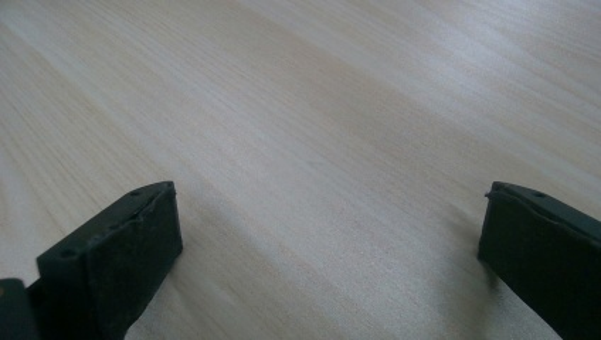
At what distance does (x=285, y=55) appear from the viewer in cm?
13.5

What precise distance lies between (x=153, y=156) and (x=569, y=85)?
0.558 feet

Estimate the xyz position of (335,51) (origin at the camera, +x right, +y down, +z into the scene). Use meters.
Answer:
(0.016, -0.052, 0.136)

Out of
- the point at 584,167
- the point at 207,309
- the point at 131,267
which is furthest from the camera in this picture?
the point at 584,167

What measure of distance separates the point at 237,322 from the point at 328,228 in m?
0.039

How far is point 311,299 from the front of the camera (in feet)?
0.302

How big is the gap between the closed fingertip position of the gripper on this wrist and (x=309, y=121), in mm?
27

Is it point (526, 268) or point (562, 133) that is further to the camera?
point (562, 133)

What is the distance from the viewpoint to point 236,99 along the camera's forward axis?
0.124m

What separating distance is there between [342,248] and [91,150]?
98mm

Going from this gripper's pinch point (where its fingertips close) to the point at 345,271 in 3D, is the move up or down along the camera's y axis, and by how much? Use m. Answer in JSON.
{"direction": "down", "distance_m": 0.025}

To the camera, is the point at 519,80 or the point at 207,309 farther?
the point at 519,80

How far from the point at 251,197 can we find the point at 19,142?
3.61 inches

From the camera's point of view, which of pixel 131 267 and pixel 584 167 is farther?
pixel 584 167

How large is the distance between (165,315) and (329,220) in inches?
2.26

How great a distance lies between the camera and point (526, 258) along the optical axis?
0.227 ft

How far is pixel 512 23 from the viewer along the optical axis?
0.477 feet

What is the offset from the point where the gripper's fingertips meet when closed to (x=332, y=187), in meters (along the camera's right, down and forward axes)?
(0.002, 0.000, -0.004)

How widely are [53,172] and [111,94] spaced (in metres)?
0.037

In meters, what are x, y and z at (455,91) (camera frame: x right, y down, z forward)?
(0.064, -0.032, 0.127)

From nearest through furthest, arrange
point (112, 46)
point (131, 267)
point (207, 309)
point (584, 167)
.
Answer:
point (131, 267) → point (207, 309) → point (584, 167) → point (112, 46)

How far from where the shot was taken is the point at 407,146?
0.115 metres

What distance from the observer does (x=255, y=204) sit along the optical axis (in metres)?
0.105

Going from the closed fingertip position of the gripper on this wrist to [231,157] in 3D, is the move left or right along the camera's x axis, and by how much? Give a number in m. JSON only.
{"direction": "left", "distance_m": 0.034}

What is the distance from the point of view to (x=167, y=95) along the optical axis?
0.412 ft

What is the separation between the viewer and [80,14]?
14.7 centimetres

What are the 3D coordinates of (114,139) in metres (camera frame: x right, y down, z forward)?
(-0.070, -0.011, 0.116)
